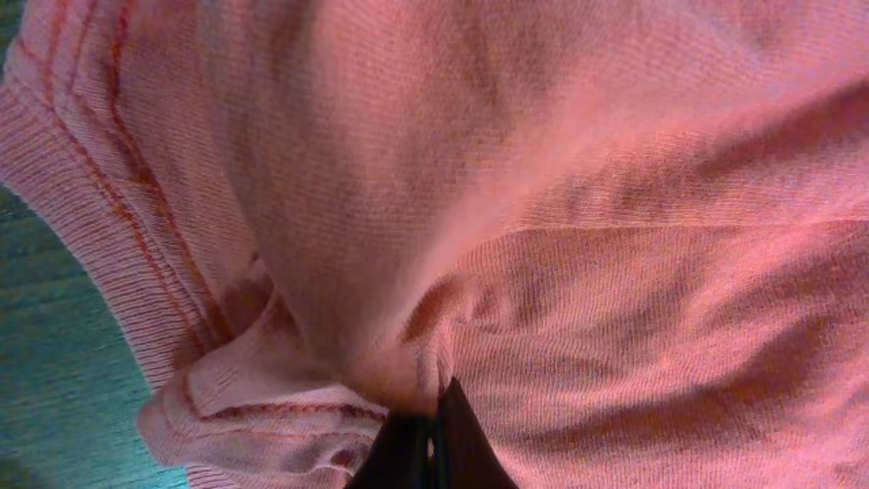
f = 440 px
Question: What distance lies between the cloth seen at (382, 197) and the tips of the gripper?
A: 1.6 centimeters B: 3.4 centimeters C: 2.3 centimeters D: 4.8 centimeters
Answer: D

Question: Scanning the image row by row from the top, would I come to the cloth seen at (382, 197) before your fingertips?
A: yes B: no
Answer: A

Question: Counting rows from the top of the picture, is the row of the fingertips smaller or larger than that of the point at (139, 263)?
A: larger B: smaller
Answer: A

